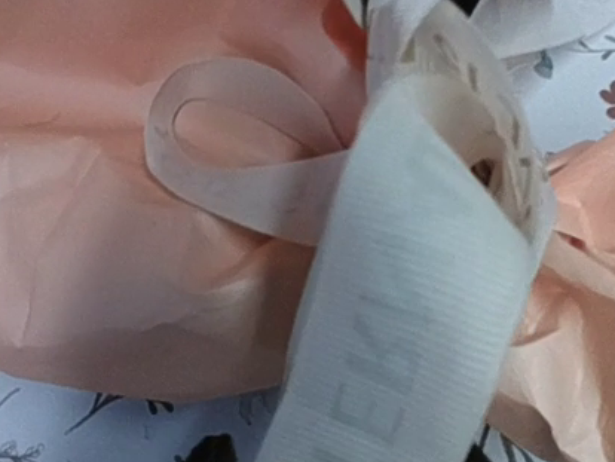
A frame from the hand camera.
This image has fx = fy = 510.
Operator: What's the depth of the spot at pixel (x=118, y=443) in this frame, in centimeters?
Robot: 14.9
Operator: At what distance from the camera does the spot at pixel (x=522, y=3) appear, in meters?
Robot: 0.168
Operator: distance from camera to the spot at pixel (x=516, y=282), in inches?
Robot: 2.3
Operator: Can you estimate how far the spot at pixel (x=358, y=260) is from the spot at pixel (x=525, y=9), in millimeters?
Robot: 156
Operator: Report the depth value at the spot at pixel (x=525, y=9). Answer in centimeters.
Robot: 16.8
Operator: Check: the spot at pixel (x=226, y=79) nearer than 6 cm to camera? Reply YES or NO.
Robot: NO
